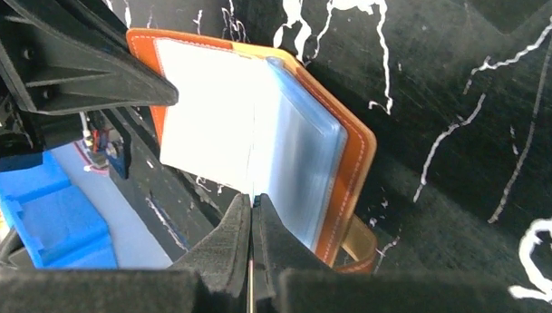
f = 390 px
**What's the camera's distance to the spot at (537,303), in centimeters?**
roughly 14.7 centimeters

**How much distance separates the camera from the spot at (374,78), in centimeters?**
roughly 16.2 centimeters

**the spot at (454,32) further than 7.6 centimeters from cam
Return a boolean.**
true

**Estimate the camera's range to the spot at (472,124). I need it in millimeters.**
roughly 140 millimeters

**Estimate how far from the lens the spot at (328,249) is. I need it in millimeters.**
roughly 188 millimeters

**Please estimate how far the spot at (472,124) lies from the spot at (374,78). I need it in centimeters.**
roughly 4.2 centimeters

